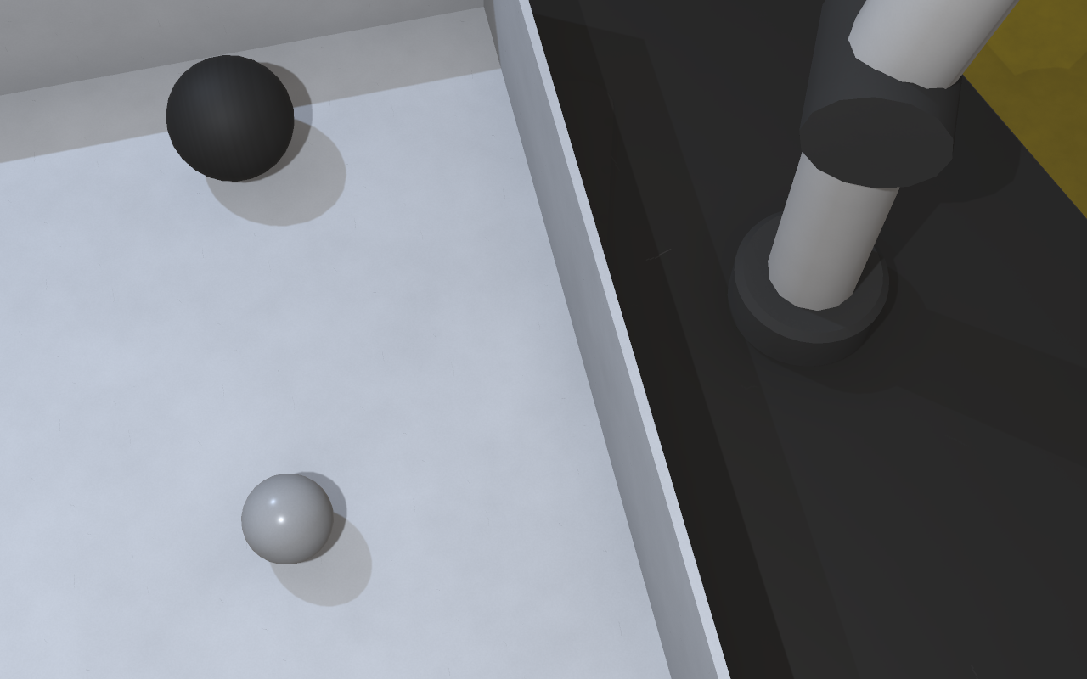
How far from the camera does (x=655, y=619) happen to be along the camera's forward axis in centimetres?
65.1

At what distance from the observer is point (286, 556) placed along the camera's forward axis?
0.635m

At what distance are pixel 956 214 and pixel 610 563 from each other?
278mm

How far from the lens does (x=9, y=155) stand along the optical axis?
2.505ft

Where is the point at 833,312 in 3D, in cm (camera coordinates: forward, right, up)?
(68.9, 14.5, 1.3)

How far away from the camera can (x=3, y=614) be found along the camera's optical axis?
651 mm

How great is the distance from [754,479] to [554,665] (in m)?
0.137

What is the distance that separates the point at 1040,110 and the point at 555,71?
1.329 meters

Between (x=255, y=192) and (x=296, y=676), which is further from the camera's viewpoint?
(x=255, y=192)

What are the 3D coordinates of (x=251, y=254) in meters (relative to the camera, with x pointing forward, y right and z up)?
(0.737, -0.156, 0.046)

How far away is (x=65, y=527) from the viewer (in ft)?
2.196

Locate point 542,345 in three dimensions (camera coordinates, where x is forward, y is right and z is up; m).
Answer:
(0.715, -0.001, -0.003)

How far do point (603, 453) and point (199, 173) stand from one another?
27.4 centimetres

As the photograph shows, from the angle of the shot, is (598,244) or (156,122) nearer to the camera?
(598,244)

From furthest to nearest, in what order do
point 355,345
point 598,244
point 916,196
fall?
point 916,196 > point 355,345 > point 598,244

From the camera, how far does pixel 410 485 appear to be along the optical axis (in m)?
0.680

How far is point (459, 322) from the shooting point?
721 millimetres

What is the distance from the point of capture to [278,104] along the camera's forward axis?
71.9 centimetres

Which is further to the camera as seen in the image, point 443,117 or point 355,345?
point 443,117

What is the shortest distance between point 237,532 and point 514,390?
0.504 ft

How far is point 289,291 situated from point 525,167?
147mm

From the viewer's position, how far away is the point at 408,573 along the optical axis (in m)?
0.661

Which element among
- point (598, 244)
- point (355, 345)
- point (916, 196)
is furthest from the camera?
point (916, 196)
